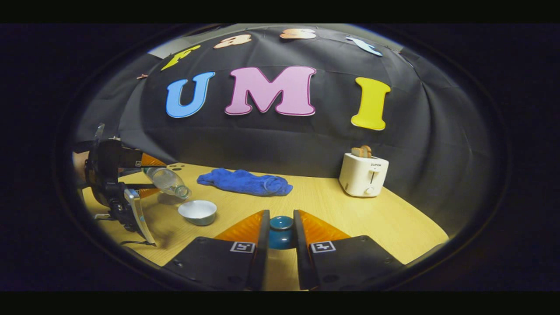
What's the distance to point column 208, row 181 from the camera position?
I'd say 50.2 centimetres.
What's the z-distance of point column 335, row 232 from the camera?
Somewhere near 9.0 centimetres.
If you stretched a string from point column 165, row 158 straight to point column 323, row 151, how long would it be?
Close to 98.7 centimetres.
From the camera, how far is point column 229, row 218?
Around 30.2 centimetres.
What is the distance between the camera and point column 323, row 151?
The depth is 62.5 centimetres.
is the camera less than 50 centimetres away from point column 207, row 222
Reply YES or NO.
YES
